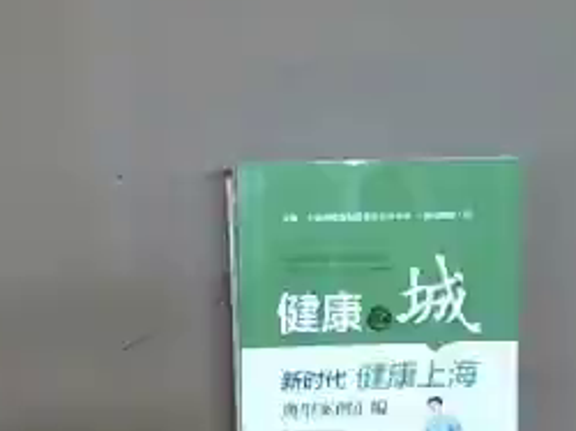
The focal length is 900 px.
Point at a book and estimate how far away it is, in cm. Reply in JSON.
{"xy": [372, 266], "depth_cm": 54.6}
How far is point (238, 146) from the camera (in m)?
0.579
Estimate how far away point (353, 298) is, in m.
0.548
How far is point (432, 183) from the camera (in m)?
0.543
